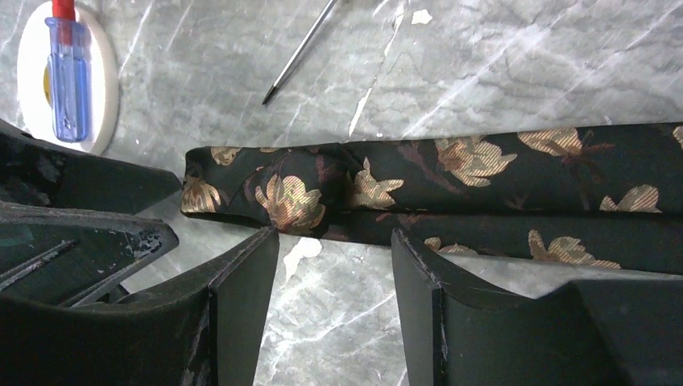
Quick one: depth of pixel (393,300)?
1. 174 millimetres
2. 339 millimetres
1.
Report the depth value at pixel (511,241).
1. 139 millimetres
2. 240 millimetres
1.
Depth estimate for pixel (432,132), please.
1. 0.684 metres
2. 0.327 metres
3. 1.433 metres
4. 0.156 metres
4.
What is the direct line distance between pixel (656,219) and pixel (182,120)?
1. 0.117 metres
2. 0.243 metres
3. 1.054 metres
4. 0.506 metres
2.
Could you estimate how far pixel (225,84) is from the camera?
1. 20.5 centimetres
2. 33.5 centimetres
1.
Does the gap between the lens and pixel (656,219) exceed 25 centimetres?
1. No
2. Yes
1.
